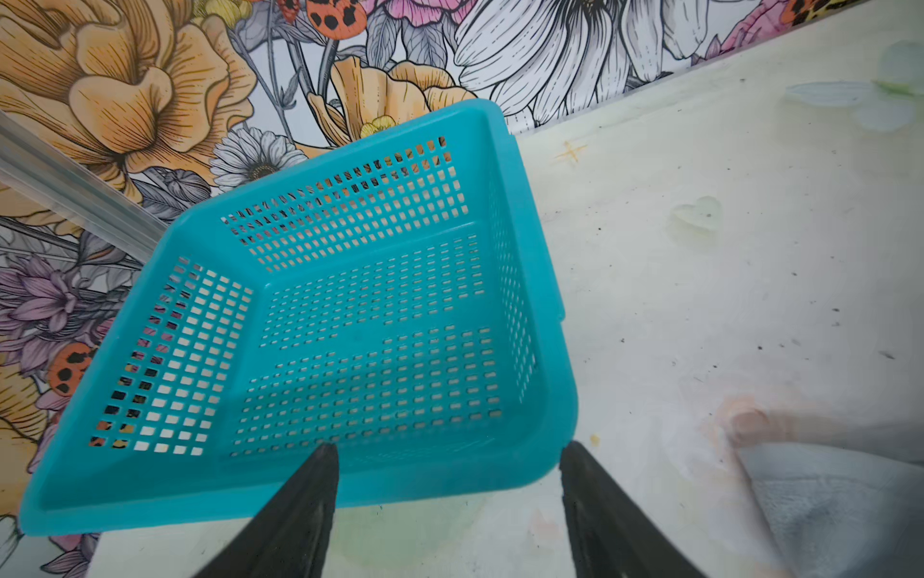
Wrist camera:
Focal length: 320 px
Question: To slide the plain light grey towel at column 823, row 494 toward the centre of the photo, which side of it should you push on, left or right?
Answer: right

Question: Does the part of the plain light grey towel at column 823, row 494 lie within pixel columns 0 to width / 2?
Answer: no

